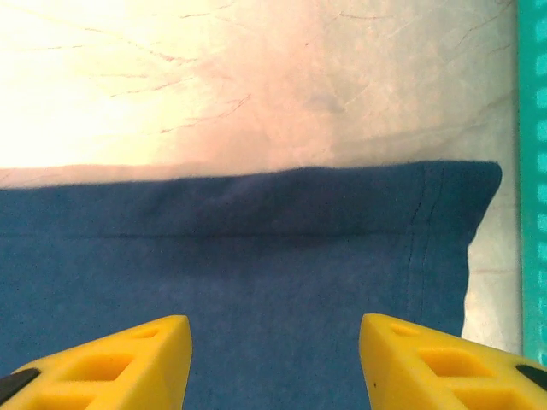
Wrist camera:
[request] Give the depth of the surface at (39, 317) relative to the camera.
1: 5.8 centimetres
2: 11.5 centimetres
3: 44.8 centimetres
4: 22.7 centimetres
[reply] 2
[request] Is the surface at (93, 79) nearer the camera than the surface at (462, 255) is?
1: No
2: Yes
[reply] 2
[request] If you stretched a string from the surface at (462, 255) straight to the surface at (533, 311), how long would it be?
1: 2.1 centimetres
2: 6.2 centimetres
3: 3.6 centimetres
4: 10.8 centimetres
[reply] 3
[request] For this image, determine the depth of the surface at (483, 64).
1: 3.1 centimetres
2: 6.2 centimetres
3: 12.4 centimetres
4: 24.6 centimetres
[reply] 3
